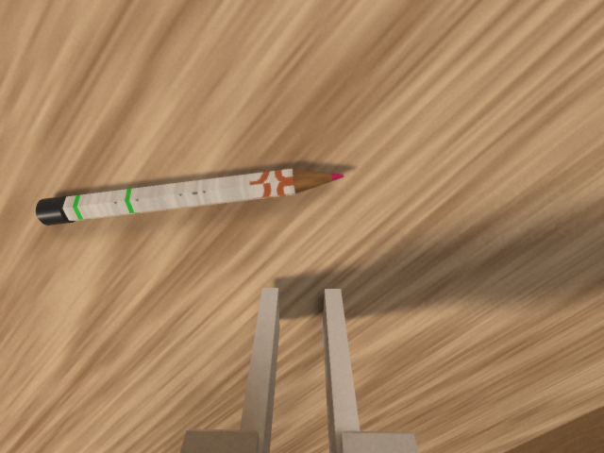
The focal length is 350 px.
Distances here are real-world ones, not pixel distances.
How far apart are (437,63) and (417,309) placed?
0.086 metres

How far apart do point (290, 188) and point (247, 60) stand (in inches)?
1.38

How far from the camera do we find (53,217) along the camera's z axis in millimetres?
104

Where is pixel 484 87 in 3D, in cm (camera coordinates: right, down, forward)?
(4.9, -3.7, 9.5)

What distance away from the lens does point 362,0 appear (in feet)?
0.279

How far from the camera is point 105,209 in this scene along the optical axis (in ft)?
0.340

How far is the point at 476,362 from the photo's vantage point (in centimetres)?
15.0

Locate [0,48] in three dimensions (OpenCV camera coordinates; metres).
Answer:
(-0.076, -0.045, 0.090)

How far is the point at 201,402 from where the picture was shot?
0.162 m

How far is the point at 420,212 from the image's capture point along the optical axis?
11.4cm

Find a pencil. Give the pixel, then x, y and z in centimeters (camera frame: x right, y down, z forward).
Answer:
[179, 195], at (-3.5, -0.9, 10.2)

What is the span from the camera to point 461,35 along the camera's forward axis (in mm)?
89

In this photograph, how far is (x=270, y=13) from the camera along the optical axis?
0.283 ft
